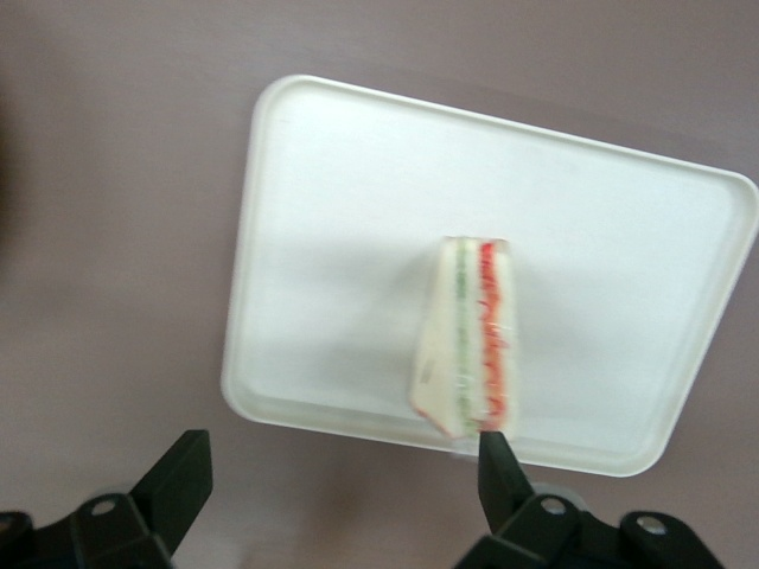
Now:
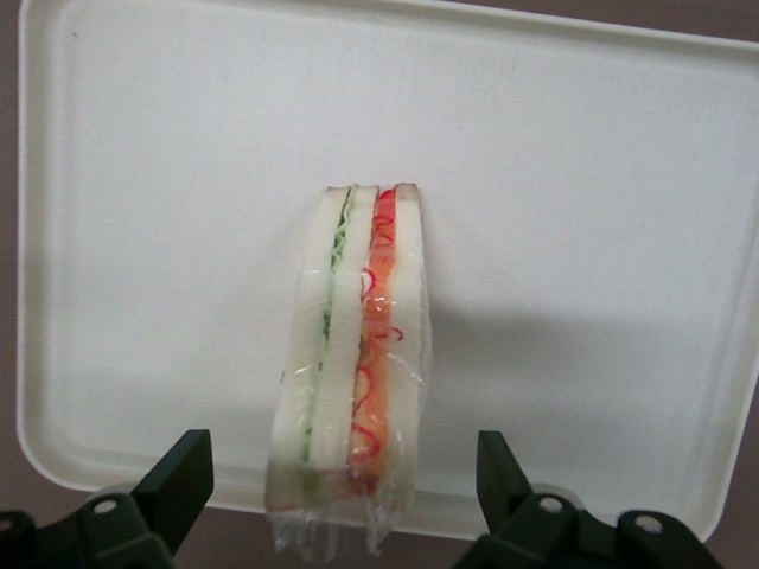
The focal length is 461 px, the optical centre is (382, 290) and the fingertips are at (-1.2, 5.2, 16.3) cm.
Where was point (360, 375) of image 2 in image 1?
[486, 367]
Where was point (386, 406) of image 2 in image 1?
[505, 387]
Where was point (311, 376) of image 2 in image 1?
[457, 367]
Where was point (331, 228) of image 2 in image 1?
[453, 268]
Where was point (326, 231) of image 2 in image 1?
[451, 271]
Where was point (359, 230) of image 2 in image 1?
[472, 272]
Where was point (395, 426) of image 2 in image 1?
[511, 399]
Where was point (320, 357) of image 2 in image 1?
[460, 355]
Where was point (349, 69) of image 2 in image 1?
[469, 160]
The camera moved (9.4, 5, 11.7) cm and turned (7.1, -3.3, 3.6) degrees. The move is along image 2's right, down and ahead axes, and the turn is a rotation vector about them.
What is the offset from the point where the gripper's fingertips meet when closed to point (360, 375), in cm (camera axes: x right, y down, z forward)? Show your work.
Match in image 1: (486, 367)
Lens distortion: small
With the camera's turn undone = (486, 367) rotated by (-7.1, 3.3, -3.6) degrees = (524, 421)
Shift in x = 524 - 360 = 164 px
Pixels from centre = 524 - 382 = 142 px
Depth = (focal length * move right - pixels from centre * move ahead) / shift = (461 * 9.4 - 142 * 11.7) / 164 = (4333.4 - 1661.4) / 164 = 2672 / 164 = 16.3 cm
Right of the camera = (x - centre x) * depth / focal length = (360 - 382) * 16.3 / 461 = -0.8 cm
Down from the camera = (y - centre y) * depth / focal length = (375 - 290) * 16.3 / 461 = 3.0 cm
Offset = (right, down, depth) - fingertips = (-0.8, 3.0, 16.3) - (-1.2, 5.2, 16.3) = (0.4, -2.2, 0.0) cm
Would the fingertips close on that exact spot? no
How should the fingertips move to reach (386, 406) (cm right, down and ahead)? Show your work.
Match in image 1: (505, 387)
Lens distortion: small
With the camera's turn undone = (505, 387) rotated by (-7.1, 3.3, -3.6) degrees = (547, 442)
Shift in x = 547 - 386 = 161 px
Pixels from centre = 547 - 382 = 165 px
Depth = (focal length * move right - pixels from centre * move ahead) / shift = (461 * 9.4 - 165 * 11.7) / 161 = (4333.4 - 1930.5) / 161 = 2402.9 / 161 = 14.9 cm
Right of the camera = (x - centre x) * depth / focal length = (386 - 382) * 14.9 / 461 = 0.1 cm
Down from the camera = (y - centre y) * depth / focal length = (406 - 290) * 14.9 / 461 = 3.7 cm
Offset = (right, down, depth) - fingertips = (0.1, 3.7, 14.9) - (-1.2, 5.2, 16.3) = (1.3, -1.5, -1.4) cm
Would the fingertips close on that exact spot? maybe
